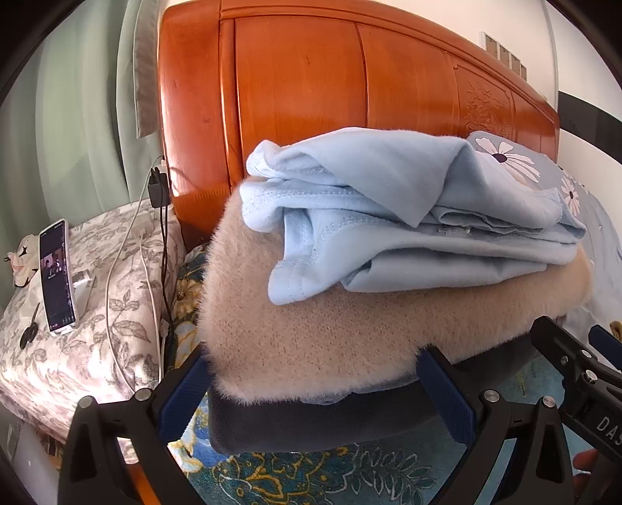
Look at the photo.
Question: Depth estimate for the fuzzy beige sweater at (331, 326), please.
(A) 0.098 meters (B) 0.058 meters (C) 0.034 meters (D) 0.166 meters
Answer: A

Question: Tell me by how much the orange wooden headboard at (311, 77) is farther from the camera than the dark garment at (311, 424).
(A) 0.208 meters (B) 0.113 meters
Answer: A

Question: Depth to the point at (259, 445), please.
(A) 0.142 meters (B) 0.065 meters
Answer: A

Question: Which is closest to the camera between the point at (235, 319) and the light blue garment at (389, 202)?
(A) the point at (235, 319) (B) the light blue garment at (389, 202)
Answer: B

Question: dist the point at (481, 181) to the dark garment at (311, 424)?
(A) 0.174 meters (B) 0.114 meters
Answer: A

